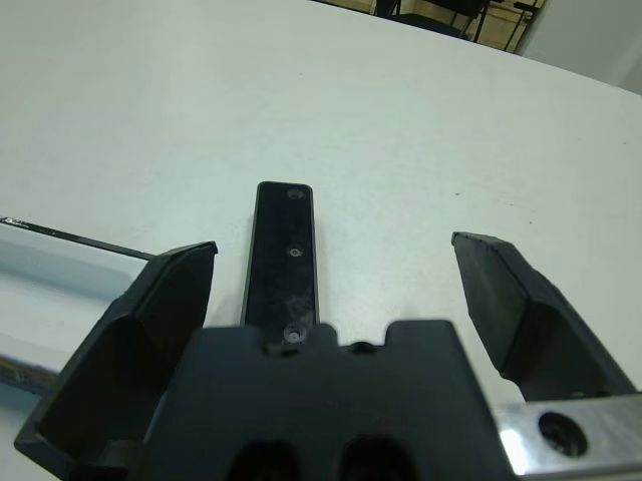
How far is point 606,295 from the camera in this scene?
0.161 m

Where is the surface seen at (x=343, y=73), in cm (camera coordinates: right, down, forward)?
(1.2, -18.2, 29.5)

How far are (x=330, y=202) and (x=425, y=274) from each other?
67 mm

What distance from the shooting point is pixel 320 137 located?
0.705 feet

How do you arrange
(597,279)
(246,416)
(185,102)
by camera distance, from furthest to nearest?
1. (185,102)
2. (597,279)
3. (246,416)

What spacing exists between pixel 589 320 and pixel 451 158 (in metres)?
0.137

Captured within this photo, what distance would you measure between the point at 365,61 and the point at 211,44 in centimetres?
16.0

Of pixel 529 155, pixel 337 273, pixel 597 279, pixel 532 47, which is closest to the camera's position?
pixel 337 273

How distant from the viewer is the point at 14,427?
0.279 feet

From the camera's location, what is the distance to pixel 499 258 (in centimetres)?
8.4

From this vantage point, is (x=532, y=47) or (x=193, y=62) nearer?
(x=193, y=62)

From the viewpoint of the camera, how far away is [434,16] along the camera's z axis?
76.01 inches

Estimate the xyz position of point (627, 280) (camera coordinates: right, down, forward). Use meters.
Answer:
(0.174, 0.014, 0.171)

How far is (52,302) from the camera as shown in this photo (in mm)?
108

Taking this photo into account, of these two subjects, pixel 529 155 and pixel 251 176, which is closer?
pixel 251 176

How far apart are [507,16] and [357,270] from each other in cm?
273.5

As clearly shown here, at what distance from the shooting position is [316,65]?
298mm

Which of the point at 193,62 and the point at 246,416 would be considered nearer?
the point at 246,416

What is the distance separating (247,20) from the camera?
35.2 cm

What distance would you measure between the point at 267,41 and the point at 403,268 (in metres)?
0.310

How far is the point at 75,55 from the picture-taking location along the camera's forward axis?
23.9cm

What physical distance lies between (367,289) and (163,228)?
10.1 cm

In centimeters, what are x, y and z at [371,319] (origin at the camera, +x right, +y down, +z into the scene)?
(1.7, 2.7, 12.9)
